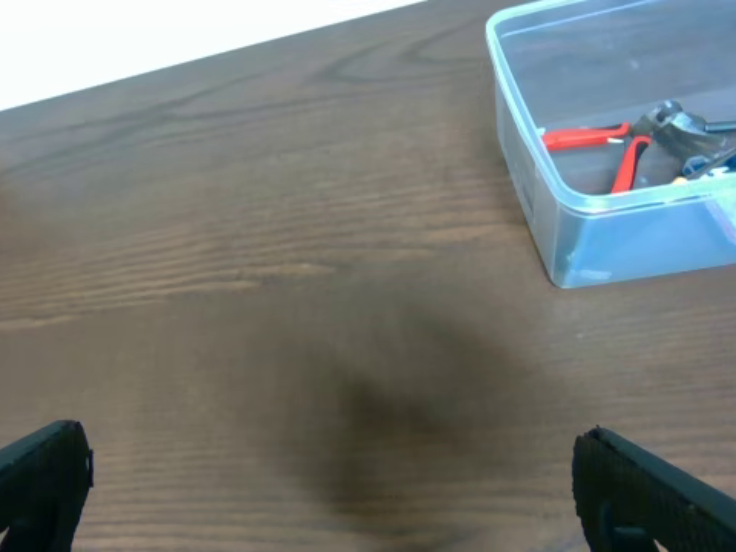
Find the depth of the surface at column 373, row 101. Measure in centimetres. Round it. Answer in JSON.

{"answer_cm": 48}

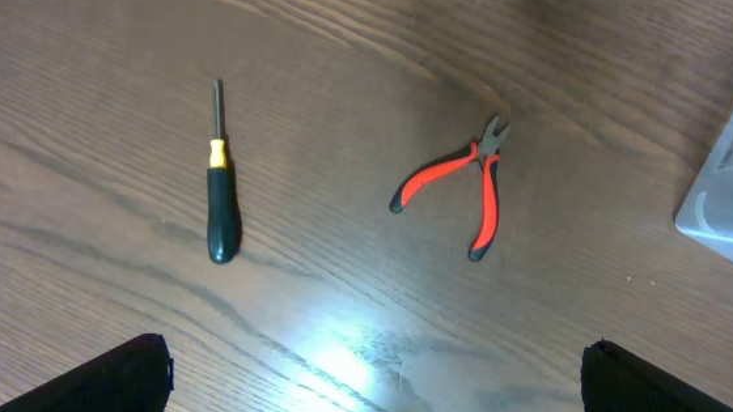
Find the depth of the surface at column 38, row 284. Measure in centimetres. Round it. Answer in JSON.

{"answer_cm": 38}

